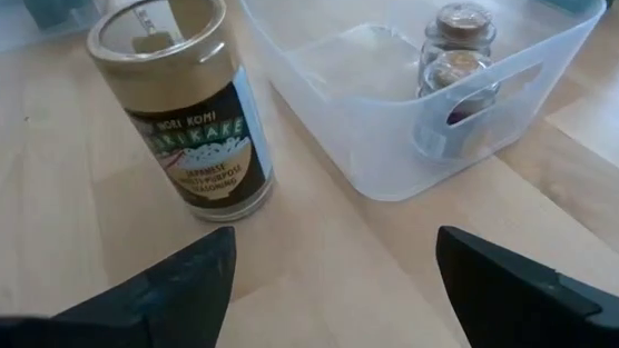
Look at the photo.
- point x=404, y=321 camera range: 0.17 m.
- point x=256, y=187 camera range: 0.21 m.
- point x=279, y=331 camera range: 0.18 m.
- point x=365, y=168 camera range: 0.20 m.
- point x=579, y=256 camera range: 0.18 m.
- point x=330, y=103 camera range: 0.19 m.
